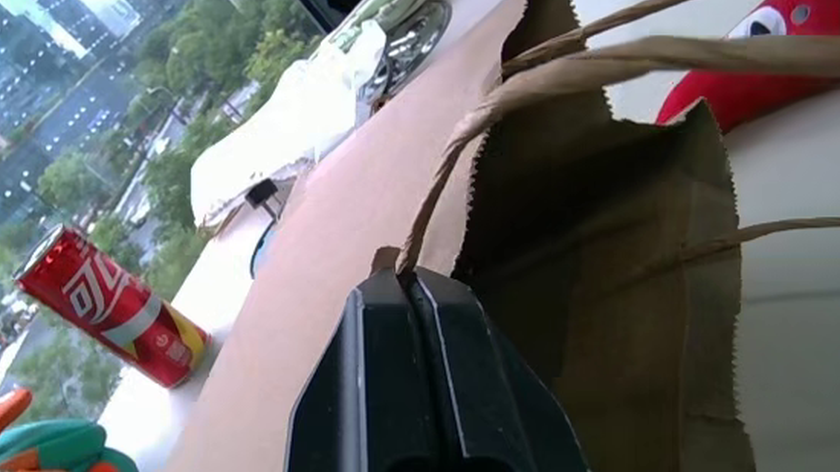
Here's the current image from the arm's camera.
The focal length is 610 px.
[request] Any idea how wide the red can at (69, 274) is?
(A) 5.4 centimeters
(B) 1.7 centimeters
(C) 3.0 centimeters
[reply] (A)
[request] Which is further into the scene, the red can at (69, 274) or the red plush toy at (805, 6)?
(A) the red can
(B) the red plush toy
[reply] (A)
